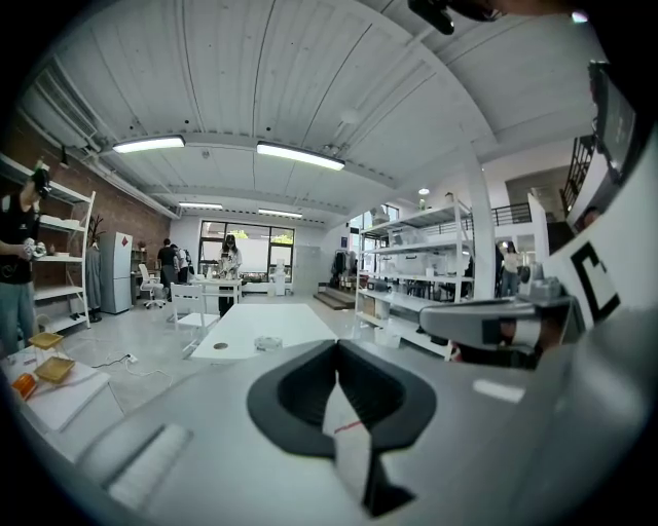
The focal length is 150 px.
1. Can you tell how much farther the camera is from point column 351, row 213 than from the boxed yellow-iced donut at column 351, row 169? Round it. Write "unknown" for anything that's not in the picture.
unknown
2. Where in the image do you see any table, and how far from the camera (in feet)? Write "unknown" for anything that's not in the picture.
column 246, row 327, 2 feet
